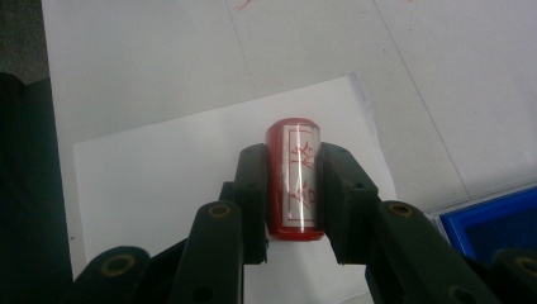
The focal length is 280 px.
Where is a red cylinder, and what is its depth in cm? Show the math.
Location: (293, 134)
Edges: (294, 118), (295, 239)
Span in the image = √((295 − 294)² + (239 − 118)²) = 121 px
Real span ≈ 4.1 cm
Depth = focal length × real span / span in the image = 280 × 4.1 / 121 = 9.5 cm
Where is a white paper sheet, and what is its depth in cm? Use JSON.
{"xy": [153, 169], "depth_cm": 13.8}
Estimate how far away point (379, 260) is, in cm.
7.0
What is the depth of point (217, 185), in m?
0.137
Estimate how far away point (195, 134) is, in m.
0.144
